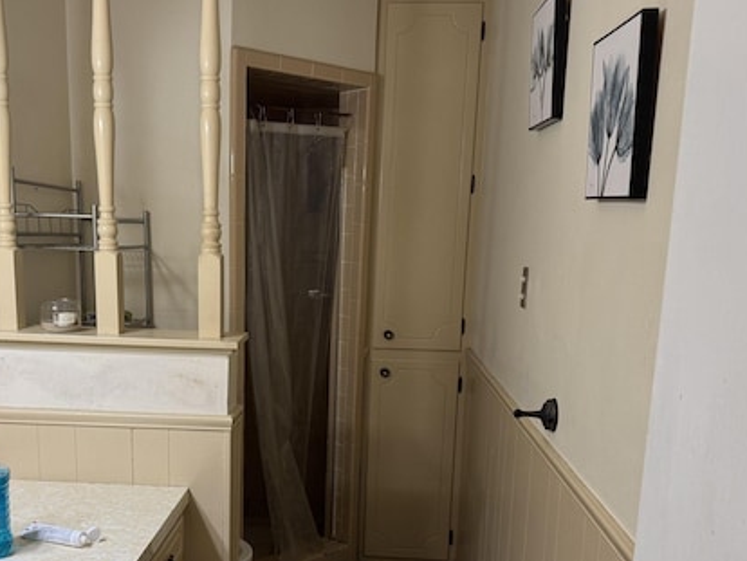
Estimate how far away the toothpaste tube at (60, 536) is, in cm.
151.7
